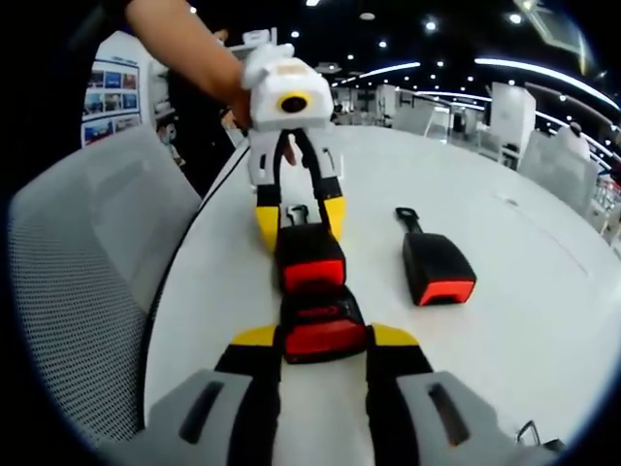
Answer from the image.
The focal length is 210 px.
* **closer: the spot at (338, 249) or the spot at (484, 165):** the spot at (338, 249)
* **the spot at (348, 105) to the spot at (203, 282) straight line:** 263.6 inches
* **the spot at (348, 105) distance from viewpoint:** 209.3 inches
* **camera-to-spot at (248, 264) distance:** 7.4 inches
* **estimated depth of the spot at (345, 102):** 209.4 inches
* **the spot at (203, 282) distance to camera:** 6.6 inches
